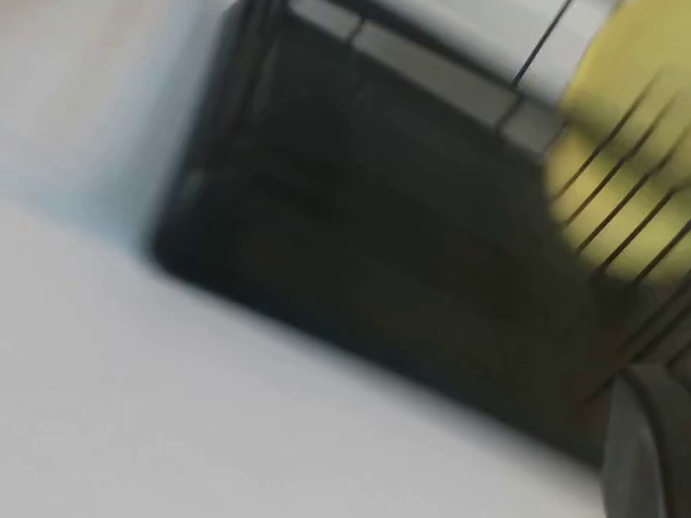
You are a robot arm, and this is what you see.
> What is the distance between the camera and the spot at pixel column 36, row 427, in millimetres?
287 millimetres.
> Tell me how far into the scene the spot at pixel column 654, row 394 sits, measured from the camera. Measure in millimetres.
102 millimetres.
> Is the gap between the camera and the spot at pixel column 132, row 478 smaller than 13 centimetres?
Nope.
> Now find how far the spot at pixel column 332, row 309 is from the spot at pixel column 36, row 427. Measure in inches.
5.4 inches.
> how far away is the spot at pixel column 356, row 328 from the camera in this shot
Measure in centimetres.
38.5 centimetres.
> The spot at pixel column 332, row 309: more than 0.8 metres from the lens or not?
Nope.
